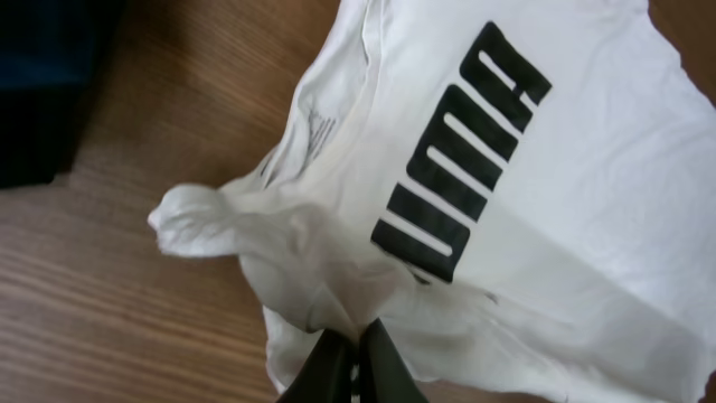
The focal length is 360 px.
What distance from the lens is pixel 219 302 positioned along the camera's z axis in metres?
0.231

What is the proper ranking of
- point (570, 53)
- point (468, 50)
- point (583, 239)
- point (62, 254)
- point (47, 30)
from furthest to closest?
point (583, 239), point (570, 53), point (468, 50), point (62, 254), point (47, 30)

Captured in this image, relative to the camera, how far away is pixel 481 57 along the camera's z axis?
0.284 m

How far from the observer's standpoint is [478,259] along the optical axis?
30.5 cm

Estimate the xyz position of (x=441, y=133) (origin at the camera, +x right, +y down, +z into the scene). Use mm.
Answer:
(63, -53, 277)

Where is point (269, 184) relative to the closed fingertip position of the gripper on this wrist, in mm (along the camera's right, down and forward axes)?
(-54, -45, 129)

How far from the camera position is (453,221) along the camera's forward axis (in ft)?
0.952

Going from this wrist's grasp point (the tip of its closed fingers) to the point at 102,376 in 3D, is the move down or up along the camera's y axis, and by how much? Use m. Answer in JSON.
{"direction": "down", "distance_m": 0.068}

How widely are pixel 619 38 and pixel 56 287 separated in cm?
48.1

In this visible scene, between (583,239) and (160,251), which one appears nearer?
(160,251)

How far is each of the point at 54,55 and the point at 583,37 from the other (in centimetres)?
37.9

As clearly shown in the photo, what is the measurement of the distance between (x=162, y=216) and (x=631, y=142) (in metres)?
0.428

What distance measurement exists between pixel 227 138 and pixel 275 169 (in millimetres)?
34

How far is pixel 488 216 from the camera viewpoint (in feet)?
1.000

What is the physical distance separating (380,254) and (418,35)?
160 millimetres

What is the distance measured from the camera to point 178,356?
0.225 m

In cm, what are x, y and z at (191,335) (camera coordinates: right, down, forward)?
(-10.5, 8.3, 22.6)

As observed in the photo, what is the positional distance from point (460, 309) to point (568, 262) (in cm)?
13.7

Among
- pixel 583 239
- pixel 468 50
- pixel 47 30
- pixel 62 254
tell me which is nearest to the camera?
pixel 47 30

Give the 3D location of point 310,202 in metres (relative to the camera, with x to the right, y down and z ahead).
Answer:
(-0.032, -0.001, 0.238)

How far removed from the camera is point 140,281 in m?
0.211

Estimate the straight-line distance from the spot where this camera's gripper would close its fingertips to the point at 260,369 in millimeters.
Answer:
184

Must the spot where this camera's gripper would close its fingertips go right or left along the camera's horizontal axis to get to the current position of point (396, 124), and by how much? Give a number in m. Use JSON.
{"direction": "right", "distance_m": 0.028}

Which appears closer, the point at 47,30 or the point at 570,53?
the point at 47,30

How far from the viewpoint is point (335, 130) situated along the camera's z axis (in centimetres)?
24.1

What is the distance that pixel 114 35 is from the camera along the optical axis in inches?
7.53

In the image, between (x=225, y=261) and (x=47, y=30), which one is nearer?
(x=47, y=30)
